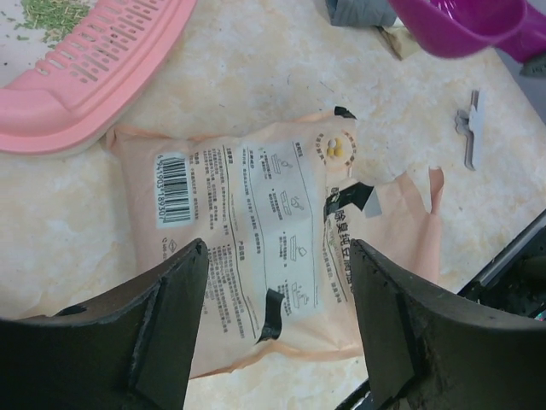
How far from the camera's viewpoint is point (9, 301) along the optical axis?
0.29m

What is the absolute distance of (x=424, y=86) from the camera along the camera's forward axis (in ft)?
1.70

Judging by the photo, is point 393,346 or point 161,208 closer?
point 393,346

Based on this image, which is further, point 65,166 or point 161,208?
point 65,166

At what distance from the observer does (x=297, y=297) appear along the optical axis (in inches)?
12.30

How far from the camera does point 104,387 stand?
67 mm

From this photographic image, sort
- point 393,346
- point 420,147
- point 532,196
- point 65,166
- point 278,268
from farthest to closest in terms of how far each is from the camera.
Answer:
point 532,196, point 420,147, point 65,166, point 278,268, point 393,346

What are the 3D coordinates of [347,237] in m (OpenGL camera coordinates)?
(0.071, -0.032, -0.338)

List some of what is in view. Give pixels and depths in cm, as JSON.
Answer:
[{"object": "beige printed paper bag", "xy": [256, 231], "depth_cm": 29.3}, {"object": "small metal clip", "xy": [467, 128], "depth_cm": 52.1}]

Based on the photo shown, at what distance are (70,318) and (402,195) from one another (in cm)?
33.8

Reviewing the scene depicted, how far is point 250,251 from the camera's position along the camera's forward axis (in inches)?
11.41

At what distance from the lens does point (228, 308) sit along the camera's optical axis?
0.28m

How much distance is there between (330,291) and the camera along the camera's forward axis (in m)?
0.33

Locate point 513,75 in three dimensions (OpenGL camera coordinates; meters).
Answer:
(0.427, 0.235, -0.596)

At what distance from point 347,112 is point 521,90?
0.43 m

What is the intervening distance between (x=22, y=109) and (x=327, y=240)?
0.28 metres

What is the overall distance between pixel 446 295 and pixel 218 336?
9.02 inches

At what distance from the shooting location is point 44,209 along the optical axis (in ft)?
1.04
